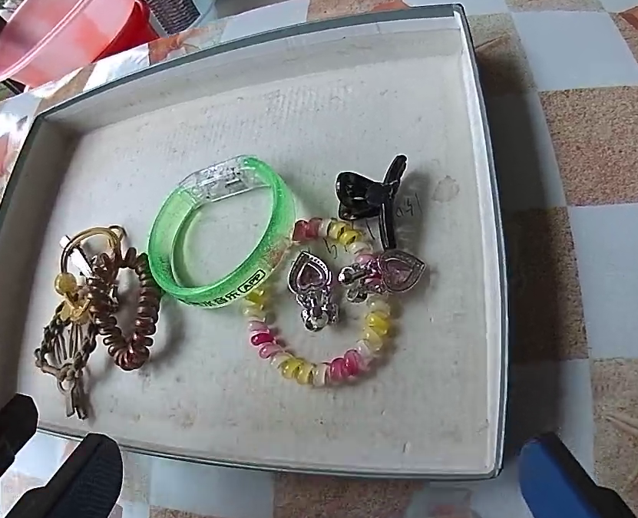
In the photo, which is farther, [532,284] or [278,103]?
[278,103]

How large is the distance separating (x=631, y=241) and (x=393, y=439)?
130 mm

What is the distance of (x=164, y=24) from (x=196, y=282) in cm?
121.2

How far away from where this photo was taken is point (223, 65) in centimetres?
25.6

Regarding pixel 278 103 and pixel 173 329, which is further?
pixel 278 103

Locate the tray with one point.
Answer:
(491, 272)

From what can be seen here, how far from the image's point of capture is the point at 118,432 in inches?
8.15

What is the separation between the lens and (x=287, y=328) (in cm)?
19.8

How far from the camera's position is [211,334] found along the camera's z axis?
0.21m

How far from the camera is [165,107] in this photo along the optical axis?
0.29 meters

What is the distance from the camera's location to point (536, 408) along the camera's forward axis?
0.16 meters

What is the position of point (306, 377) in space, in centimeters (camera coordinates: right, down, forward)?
(-0.5, 4.6, 18.1)

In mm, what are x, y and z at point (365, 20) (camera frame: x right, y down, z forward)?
(23, -124, 221)

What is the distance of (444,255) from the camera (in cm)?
19.1

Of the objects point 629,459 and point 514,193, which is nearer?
point 629,459

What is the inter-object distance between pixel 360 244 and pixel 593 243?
0.10m

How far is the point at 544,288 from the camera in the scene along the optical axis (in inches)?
6.90

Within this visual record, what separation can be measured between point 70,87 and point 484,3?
1.096 feet
